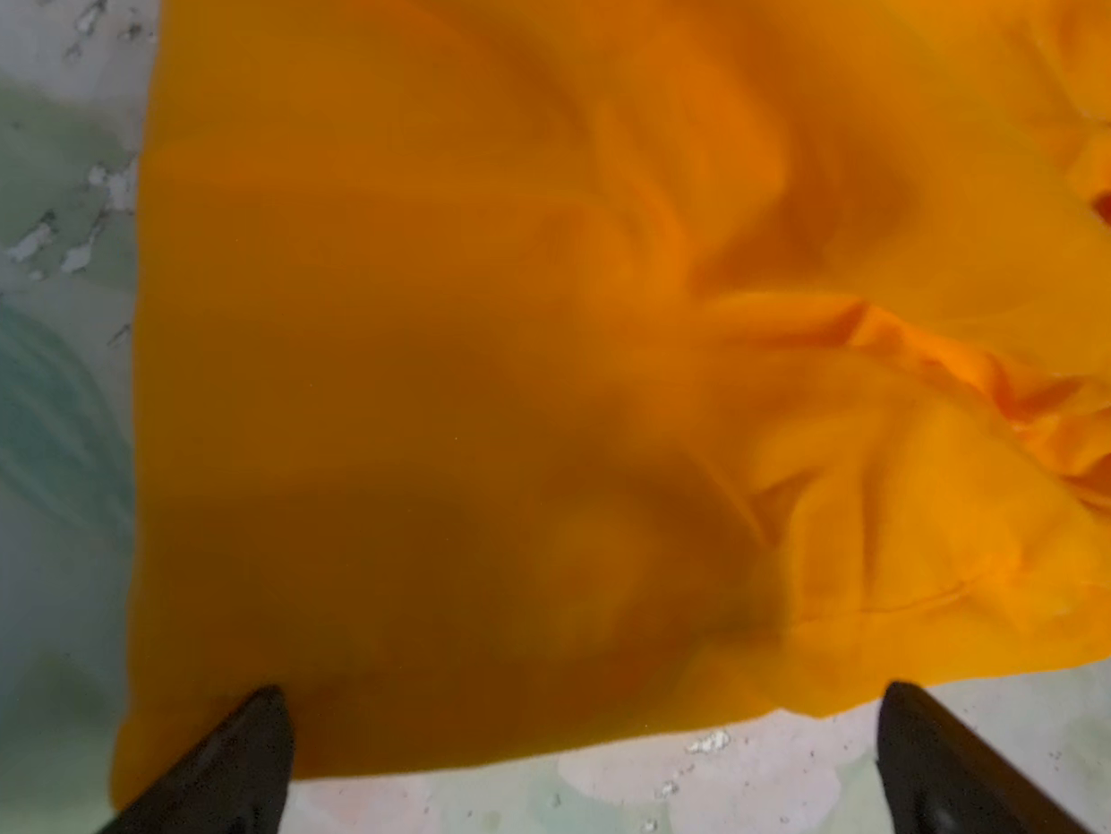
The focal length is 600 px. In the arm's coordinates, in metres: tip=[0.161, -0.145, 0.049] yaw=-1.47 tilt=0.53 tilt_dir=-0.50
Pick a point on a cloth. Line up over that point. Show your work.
Cloth: at (708, 362)
Where the gripper would land: (529, 620)
Gap right in the picture ≈ 0.041 m
Gap up in the picture ≈ 0.049 m
Picture right, in the arm's axes = (cos(yaw), sin(yaw)) = (cos(-1.47), sin(-1.47)) = (0.101, -0.995)
Picture up, in the arm's axes = (-sin(yaw), cos(yaw)) = (0.995, 0.101)
Move = gap right * picture right + gap up * picture up = 0.041 * (0.101, -0.995) + 0.049 * (0.995, 0.101) = (0.053, -0.036) m
New position = tip + move = (0.161, -0.145) + (0.053, -0.036) = (0.214, -0.181) m
Distance to move = sqrt(0.053^2 + (-0.036)^2) = 0.064 m
Lined up before the move (within 0.02 m)? 0.064 >= 0.02, so no
